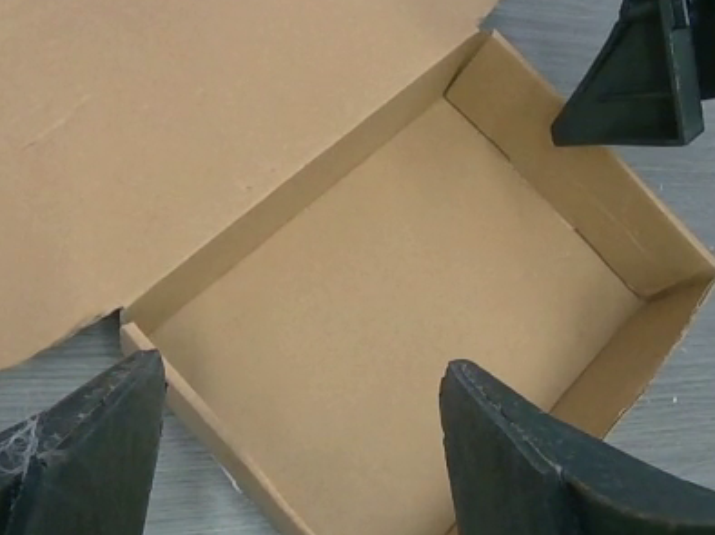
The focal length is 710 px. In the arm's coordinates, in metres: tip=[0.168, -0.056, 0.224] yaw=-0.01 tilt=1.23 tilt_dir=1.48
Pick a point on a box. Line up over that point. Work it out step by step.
Box: pixel (202, 100)
Spot straight below the gripper: (190, 455)
Offset right in the image ≈ -0.011 m
Offset up in the image ≈ 0.167 m
Image right, in the arm's axes = (cos(yaw), sin(yaw)) = (cos(-0.01), sin(-0.01)) = (1.000, -0.010)
Image up, in the arm's axes = (-sin(yaw), cos(yaw)) = (0.010, 1.000)
Move = offset right * image right + offset up * image up = -0.011 * (1.000, -0.010) + 0.167 * (0.010, 1.000) = (-0.009, 0.167) m
Goal = tip + move = (0.168, -0.056) + (-0.009, 0.167) = (0.159, 0.111) m
Length of the move = sqrt((-0.009)^2 + 0.167^2) = 0.167 m
Lined up to begin with (within 0.02 m)? 0.167 >= 0.02, so no
